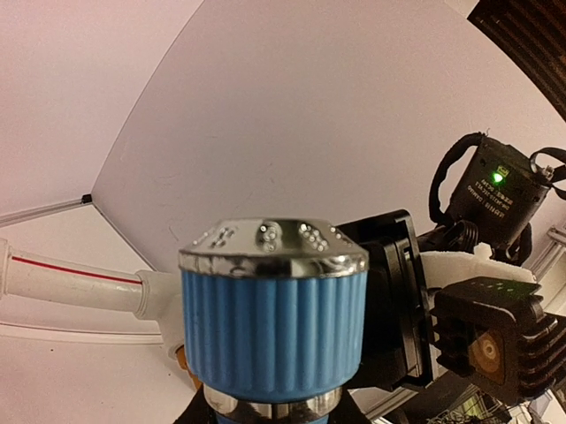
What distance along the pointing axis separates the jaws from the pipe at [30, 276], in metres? 0.029 metres
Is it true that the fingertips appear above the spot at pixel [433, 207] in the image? no
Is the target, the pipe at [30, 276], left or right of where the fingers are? left
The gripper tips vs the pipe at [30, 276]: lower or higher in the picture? lower
